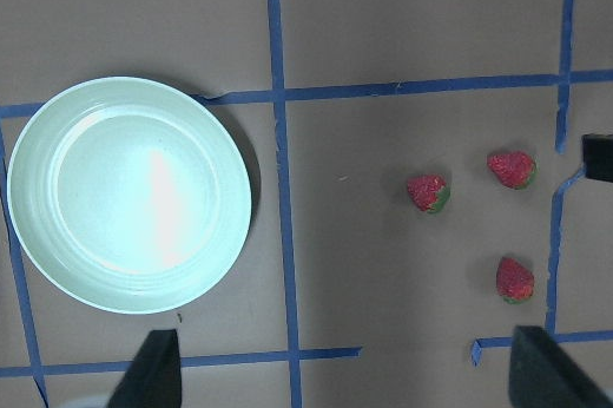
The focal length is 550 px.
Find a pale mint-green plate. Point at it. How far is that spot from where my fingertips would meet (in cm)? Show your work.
Where the fingertips would meet: at (344, 342), depth ≈ 15.9 cm
Pale mint-green plate: at (127, 184), depth ≈ 46.6 cm
Forward = object depth − fingertip depth = 46.6 − 15.9 = 30.7 cm
Right of the fingertips ≈ -16.1 cm
Down from the fingertips ≈ -5.9 cm
Straight-line distance = √(forward² + right² + down²) = √(30.7² + (-16.1)² + (-5.9)²) = 35.2 cm
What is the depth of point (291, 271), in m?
0.492
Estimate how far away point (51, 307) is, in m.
0.495
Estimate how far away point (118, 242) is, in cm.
47.7
